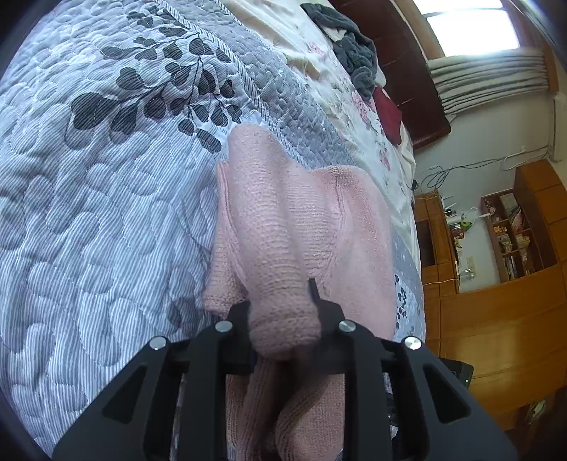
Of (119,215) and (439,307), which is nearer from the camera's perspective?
(119,215)

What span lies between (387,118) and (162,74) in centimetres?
124.8

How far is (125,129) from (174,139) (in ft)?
0.130

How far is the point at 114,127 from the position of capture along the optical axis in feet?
0.293

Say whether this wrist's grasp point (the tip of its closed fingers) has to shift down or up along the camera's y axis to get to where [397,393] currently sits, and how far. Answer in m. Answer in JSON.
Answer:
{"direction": "down", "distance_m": 0.022}

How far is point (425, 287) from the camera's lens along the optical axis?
1.641m

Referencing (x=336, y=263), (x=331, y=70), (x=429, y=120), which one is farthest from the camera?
(x=429, y=120)

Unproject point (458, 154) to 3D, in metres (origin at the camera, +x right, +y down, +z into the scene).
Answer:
(1.782, -0.808, 1.588)

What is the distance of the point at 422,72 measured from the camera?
1.045 meters

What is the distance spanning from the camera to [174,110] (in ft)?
0.425

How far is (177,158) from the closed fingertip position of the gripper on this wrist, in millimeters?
113

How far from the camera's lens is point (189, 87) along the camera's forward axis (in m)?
0.133

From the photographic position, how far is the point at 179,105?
0.132 metres

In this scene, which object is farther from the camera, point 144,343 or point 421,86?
point 421,86

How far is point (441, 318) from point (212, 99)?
6.678 feet

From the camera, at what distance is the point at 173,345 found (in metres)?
0.067

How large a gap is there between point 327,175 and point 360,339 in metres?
0.161

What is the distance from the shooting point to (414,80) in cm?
111.9

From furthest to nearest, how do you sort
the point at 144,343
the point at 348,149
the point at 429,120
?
1. the point at 429,120
2. the point at 348,149
3. the point at 144,343

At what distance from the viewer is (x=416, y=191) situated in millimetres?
2130

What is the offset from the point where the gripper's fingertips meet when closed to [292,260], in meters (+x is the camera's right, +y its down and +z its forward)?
(0.003, -0.023, -0.036)

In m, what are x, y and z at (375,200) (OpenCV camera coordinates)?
(0.093, -0.034, 0.209)

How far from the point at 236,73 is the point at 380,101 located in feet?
3.830

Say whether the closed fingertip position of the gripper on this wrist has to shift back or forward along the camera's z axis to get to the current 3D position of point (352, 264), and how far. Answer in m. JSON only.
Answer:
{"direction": "forward", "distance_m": 0.040}

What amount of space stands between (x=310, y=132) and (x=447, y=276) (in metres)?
1.960

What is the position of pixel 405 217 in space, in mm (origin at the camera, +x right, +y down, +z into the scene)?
(505, -66, 807)

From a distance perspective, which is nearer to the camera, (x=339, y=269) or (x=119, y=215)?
(x=119, y=215)
